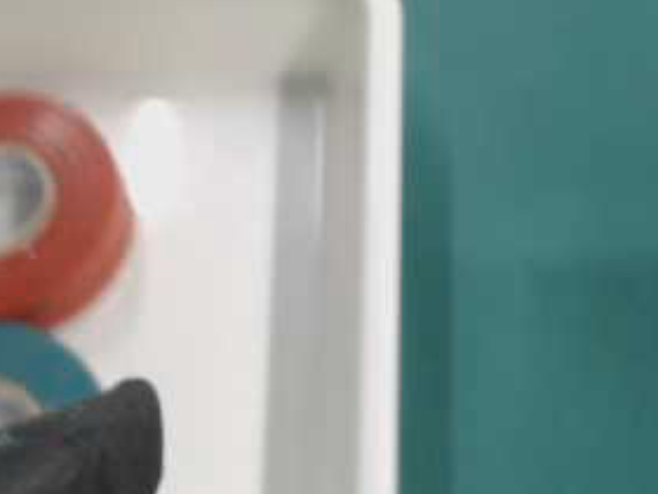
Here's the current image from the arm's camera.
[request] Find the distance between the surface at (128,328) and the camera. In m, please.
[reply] 0.446 m
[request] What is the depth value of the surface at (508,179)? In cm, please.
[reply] 45.4 cm
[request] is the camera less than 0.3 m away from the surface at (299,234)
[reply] no
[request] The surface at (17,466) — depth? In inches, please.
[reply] 5.1 in
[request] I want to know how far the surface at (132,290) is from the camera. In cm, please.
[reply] 45.1 cm
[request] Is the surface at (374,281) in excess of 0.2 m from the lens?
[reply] yes
